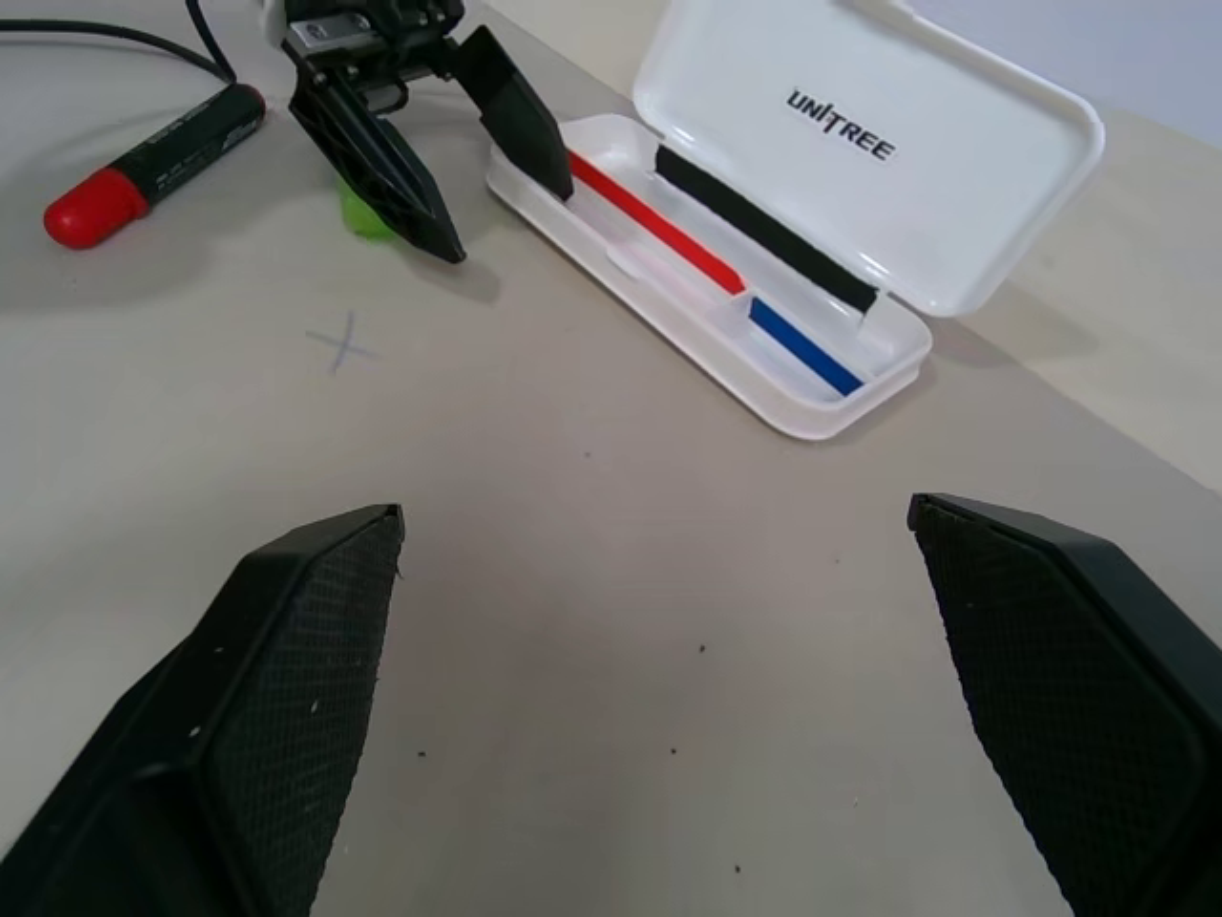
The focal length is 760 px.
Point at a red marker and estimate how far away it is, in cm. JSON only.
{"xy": [121, 191], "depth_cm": 28.3}
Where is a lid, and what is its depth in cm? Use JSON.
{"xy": [919, 157], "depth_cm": 30.6}
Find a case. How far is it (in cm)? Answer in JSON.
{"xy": [854, 151], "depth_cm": 32.2}
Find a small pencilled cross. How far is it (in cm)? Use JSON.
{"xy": [346, 344], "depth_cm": 26.8}
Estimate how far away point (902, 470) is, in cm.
27.8
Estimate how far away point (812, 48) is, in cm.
32.2
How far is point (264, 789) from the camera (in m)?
0.062
